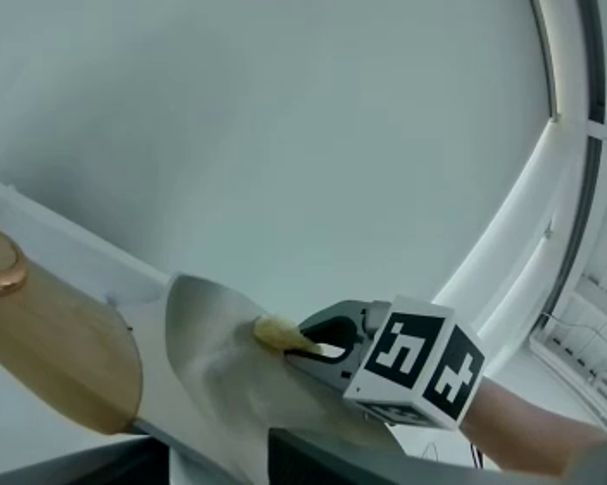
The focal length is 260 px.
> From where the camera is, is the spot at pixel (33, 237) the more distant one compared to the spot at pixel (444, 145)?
No
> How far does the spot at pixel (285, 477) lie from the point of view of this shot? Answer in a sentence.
The spot at pixel (285, 477) lies at roughly 0.073m from the camera.
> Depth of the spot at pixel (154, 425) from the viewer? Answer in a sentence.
The depth of the spot at pixel (154, 425) is 0.058m.
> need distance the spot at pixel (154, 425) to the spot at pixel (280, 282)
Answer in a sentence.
In the real scene, the spot at pixel (154, 425) and the spot at pixel (280, 282) are separated by 0.483m, point to point.
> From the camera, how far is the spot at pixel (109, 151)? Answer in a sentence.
The scene depth at the spot at pixel (109, 151) is 0.287m.
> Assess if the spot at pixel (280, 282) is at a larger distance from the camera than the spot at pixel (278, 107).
Yes
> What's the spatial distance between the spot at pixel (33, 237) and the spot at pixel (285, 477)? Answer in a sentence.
The spot at pixel (285, 477) lies at a distance from the spot at pixel (33, 237) of about 0.254m.
